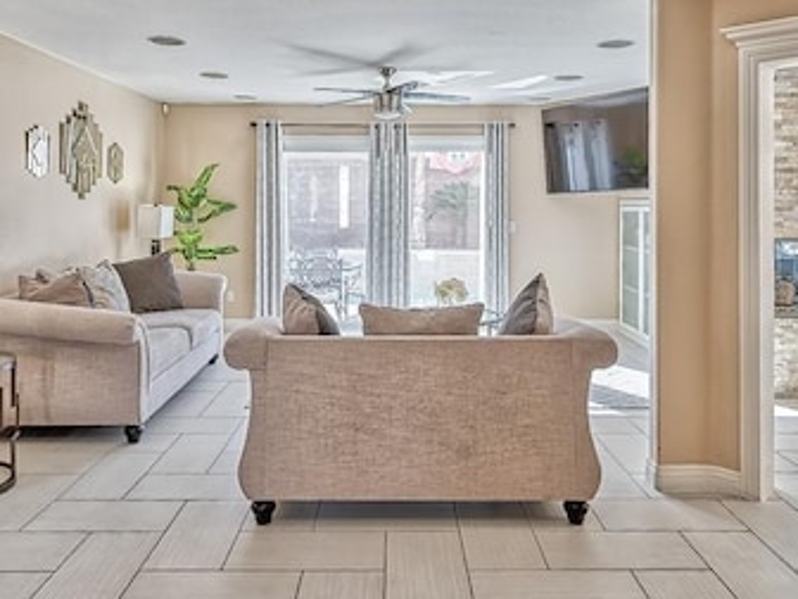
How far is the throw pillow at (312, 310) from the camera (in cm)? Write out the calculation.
Opposite edges: (280, 322), (337, 322)
Physical size: about 26.4 cm
Apparent size = 337 - 280 = 57 px
Focal length: about 720 px
Depth = focal length * physical size / apparent size = 720 * 26.4 / 57 = 333.5 cm
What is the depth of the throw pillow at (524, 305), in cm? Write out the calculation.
Opposite edges: (537, 274), (537, 335)
Physical size: about 28.5 cm
Apparent size = 335 - 274 = 61 px
Depth = focal length * physical size / apparent size = 720 * 28.5 / 61 = 336.4 cm
